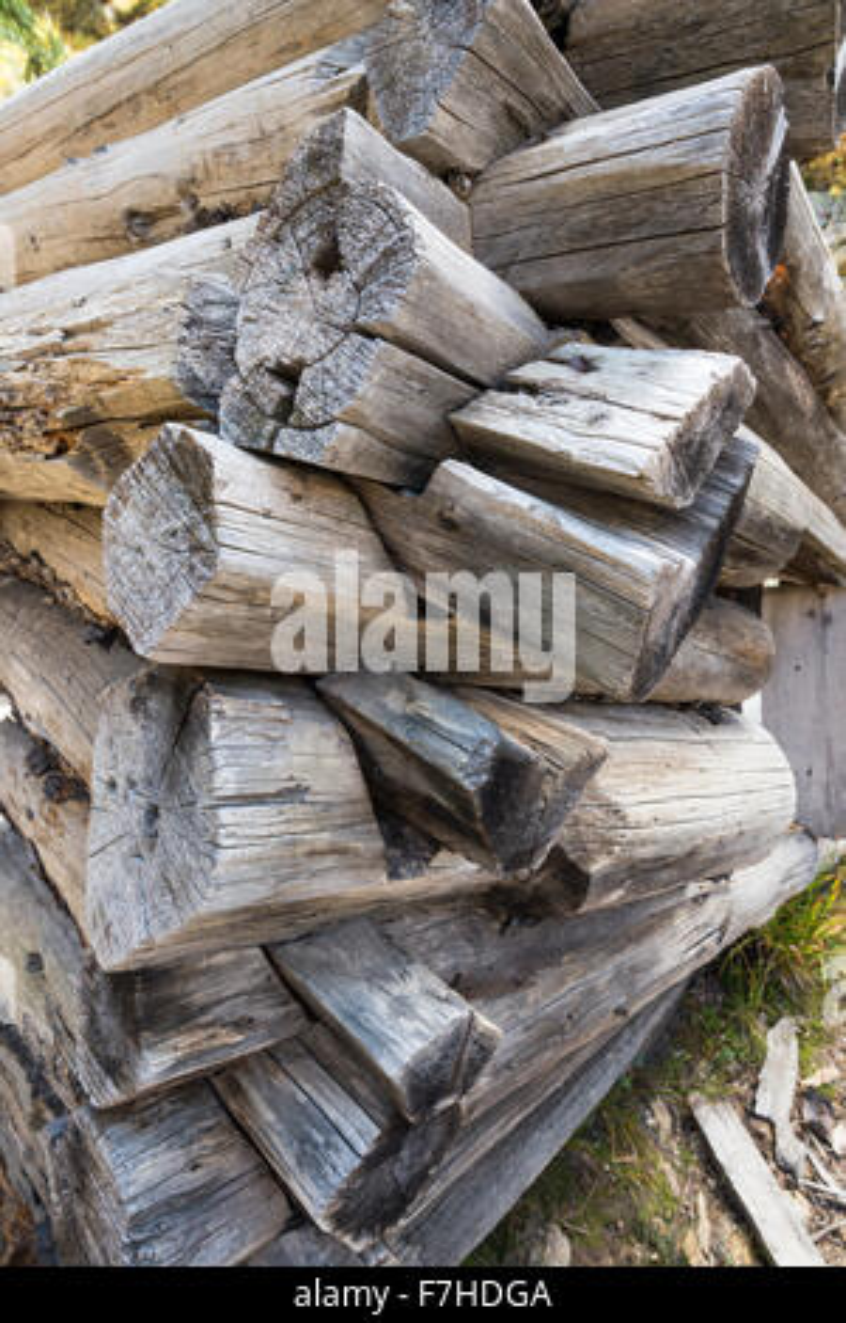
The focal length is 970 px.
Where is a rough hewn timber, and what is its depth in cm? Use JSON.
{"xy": [644, 207], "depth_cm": 103.0}
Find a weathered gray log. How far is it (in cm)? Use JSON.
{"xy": [587, 545], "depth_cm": 89.9}
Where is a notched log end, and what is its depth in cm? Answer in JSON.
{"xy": [159, 537], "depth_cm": 94.9}
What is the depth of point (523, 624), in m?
0.951
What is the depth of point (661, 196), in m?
1.010
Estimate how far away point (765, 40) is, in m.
1.098
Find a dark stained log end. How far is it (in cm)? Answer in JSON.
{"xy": [757, 187], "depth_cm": 102.5}
